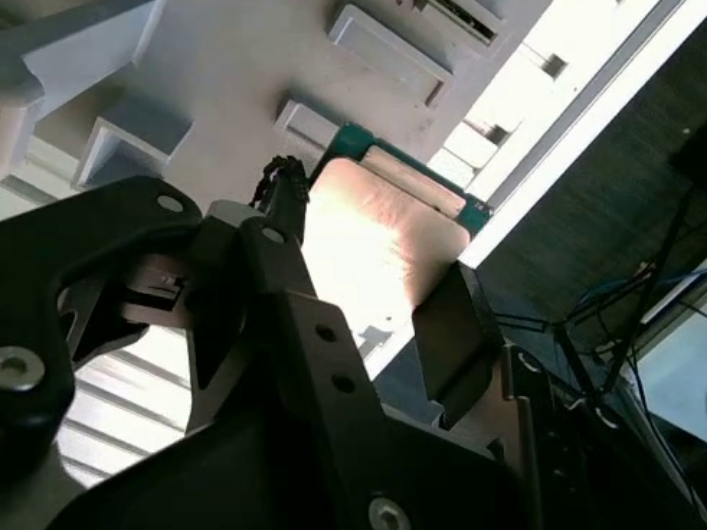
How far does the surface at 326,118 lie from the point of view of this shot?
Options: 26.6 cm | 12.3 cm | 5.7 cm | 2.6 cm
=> 26.6 cm
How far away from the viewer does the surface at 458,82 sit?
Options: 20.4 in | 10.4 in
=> 10.4 in
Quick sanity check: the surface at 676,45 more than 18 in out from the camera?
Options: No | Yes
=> No
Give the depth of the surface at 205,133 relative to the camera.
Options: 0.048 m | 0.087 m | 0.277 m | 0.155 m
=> 0.277 m
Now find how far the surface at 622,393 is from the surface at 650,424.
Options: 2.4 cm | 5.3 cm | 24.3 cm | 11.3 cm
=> 11.3 cm
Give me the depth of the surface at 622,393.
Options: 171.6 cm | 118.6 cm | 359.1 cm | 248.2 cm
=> 118.6 cm
